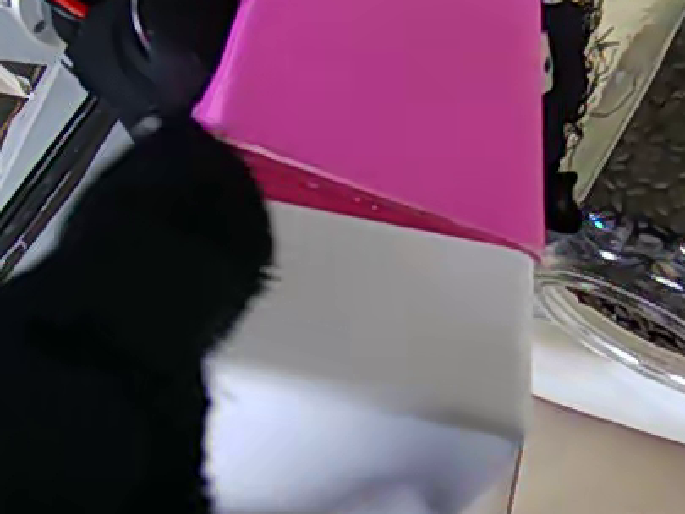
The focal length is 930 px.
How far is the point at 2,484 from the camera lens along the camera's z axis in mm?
63

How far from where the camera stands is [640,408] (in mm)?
758

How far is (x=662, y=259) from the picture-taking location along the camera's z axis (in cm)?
32.0

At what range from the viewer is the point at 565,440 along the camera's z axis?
31.50 inches
